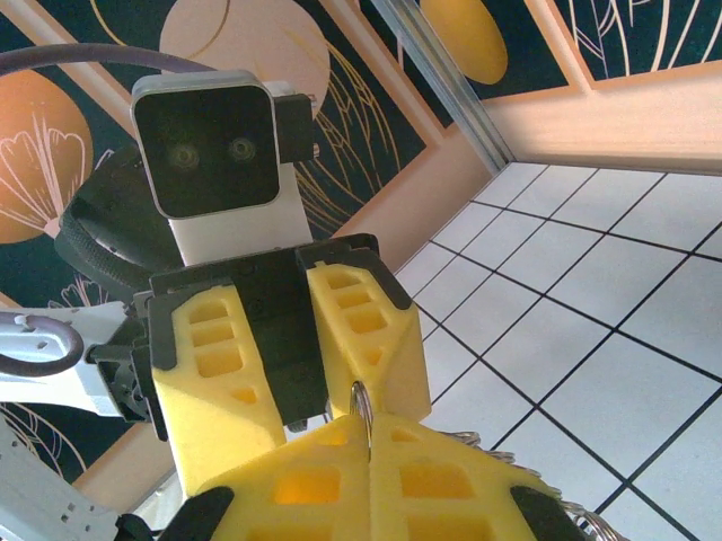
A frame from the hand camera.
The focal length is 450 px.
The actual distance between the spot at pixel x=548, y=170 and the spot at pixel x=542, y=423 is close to 42.4 centimetres.
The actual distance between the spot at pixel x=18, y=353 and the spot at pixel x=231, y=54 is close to 55.1 centimetres.
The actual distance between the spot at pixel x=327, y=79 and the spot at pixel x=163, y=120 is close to 63.9 centimetres.
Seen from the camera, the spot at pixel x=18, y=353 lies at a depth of 27.9 centimetres.
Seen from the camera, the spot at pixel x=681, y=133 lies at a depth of 47.7 centimetres.
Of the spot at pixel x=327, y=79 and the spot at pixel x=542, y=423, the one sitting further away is the spot at pixel x=327, y=79.
